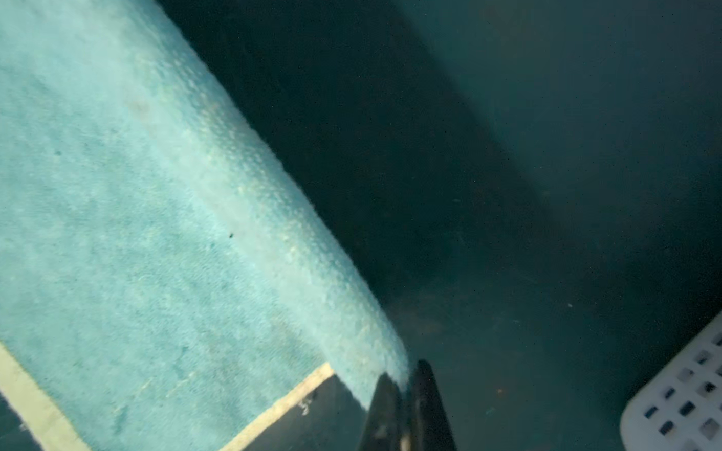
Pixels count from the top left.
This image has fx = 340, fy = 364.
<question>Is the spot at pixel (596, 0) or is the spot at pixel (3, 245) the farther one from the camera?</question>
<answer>The spot at pixel (3, 245).</answer>
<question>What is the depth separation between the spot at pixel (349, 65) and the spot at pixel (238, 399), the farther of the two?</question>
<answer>2.4 cm.</answer>
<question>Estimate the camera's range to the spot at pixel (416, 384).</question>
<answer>8.6 cm.</answer>
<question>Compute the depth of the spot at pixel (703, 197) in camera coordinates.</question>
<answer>14.7 cm.</answer>
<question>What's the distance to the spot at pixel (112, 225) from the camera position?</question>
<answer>15.5 cm.</answer>
